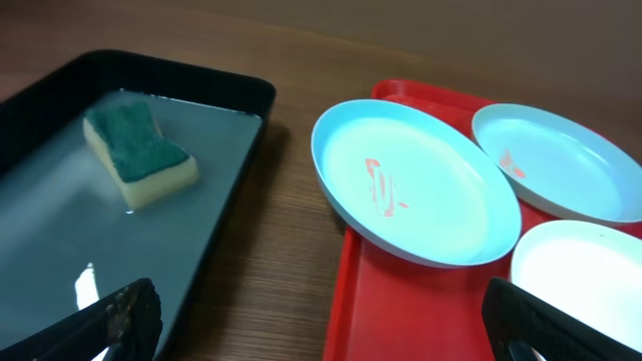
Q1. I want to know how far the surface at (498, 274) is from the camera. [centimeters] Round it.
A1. about 24 centimeters

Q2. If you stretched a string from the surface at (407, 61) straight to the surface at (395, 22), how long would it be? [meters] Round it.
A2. about 0.07 meters

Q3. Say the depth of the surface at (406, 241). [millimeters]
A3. about 237 millimeters

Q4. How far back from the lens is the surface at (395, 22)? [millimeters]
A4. about 509 millimeters

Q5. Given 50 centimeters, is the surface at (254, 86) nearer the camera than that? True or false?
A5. true

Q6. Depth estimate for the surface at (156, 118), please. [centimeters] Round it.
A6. about 31 centimeters

